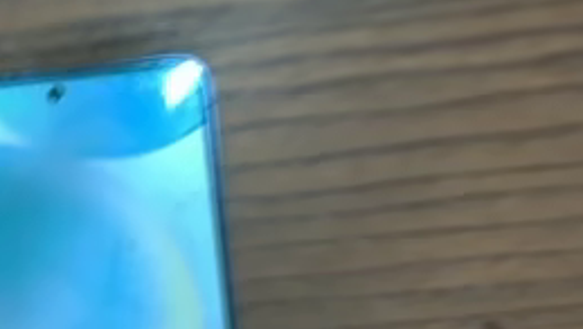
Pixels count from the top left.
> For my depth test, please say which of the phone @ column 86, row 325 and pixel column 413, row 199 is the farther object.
pixel column 413, row 199
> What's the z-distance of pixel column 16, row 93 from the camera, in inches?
6.7 in
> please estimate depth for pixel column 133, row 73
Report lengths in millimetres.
177 mm
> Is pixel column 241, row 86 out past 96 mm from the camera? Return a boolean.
true
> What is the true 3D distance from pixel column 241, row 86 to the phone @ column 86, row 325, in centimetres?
7.4 cm
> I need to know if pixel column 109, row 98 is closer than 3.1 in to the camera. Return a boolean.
false
